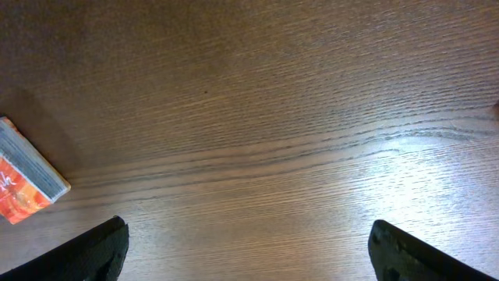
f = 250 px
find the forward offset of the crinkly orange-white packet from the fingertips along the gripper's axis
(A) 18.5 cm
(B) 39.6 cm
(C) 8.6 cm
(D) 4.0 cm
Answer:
C
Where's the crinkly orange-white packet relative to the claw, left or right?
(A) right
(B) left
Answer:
B
